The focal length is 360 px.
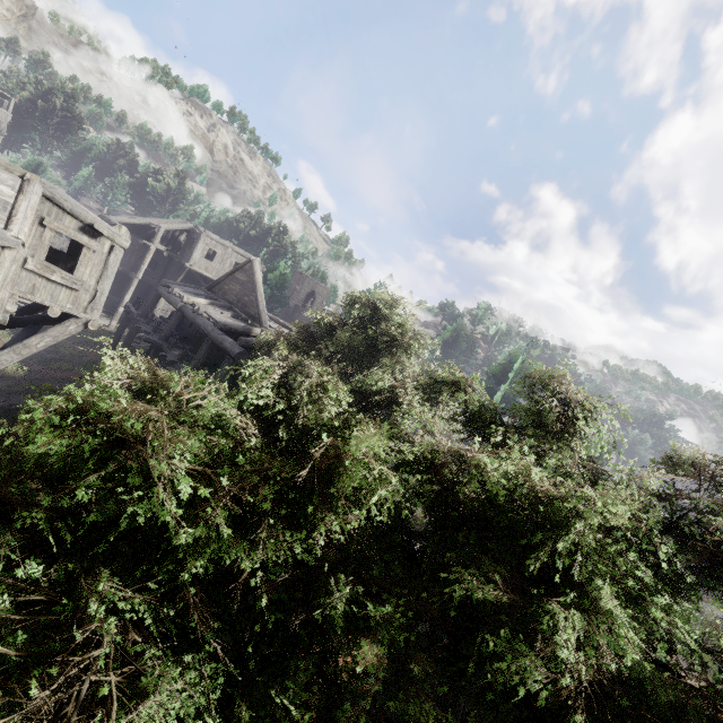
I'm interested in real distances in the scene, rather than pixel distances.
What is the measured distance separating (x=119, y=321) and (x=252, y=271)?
17860 mm

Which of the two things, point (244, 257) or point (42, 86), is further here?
point (42, 86)

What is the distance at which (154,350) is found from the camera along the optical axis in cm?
1886

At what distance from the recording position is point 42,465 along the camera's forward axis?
4555 millimetres

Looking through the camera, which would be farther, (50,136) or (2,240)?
(50,136)

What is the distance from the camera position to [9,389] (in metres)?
15.7

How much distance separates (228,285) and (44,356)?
1053 centimetres

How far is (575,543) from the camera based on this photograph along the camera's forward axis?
164 inches

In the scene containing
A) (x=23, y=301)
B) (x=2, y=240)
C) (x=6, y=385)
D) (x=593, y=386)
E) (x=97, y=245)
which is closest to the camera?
(x=2, y=240)

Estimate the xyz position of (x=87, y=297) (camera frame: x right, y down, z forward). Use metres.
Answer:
(-8.44, -1.97, 11.13)

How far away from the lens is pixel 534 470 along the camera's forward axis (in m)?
4.13

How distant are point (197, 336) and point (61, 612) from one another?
65.3ft

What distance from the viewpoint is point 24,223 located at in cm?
838

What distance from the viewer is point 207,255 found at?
33.2 meters

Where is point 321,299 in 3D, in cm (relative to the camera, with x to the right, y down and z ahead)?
(-612, -939, 5512)

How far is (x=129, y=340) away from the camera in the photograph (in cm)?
2212

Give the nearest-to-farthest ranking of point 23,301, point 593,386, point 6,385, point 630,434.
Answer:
point 6,385
point 23,301
point 630,434
point 593,386

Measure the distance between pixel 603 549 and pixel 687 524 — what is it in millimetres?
2817

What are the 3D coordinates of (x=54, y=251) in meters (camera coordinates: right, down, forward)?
(-11.51, -4.13, 13.56)

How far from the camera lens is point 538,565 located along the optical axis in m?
3.59

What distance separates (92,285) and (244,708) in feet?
39.2

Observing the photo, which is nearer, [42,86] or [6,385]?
[6,385]

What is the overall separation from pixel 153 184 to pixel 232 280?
52.8 m
